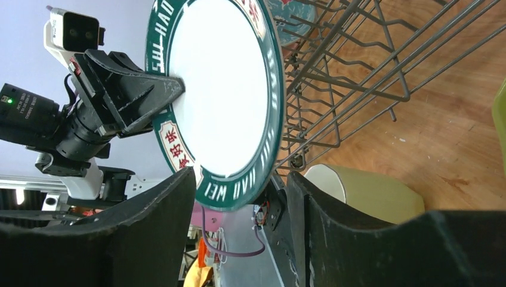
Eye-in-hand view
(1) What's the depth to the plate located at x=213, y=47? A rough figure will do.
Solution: 21 centimeters
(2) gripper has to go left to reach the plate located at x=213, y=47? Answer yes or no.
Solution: yes
